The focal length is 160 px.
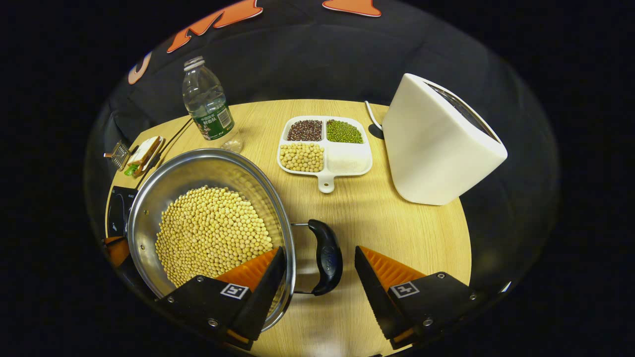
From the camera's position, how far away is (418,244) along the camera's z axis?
181 millimetres

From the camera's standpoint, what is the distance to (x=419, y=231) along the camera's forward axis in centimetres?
19.3

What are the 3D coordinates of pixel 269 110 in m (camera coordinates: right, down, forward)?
(-0.124, -0.209, 0.359)

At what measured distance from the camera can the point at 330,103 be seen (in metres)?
0.383

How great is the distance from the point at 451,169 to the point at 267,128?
0.338 meters

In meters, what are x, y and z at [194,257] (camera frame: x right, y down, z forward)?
(-0.169, 0.116, 0.144)

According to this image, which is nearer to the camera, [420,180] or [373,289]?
[373,289]

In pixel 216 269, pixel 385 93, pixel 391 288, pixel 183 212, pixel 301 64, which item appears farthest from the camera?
pixel 385 93

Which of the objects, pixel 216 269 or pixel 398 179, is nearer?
pixel 216 269

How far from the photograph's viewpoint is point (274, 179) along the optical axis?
0.245 metres

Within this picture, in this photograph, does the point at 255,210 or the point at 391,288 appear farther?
the point at 255,210

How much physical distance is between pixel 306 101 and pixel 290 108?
2.45 inches

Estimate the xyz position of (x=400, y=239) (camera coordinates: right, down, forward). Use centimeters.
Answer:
(11.4, 9.0, 18.7)

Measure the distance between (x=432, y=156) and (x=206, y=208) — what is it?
297 mm

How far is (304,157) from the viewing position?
0.797ft

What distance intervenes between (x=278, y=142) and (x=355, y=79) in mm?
337

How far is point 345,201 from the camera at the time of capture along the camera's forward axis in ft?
0.730

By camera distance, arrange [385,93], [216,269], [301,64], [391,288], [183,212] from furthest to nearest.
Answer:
[385,93]
[301,64]
[183,212]
[216,269]
[391,288]

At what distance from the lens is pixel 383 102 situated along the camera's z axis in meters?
0.450

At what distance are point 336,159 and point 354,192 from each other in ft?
0.219

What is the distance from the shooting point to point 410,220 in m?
0.203

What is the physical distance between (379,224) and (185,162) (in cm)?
28.6

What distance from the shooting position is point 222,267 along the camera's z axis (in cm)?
14.6
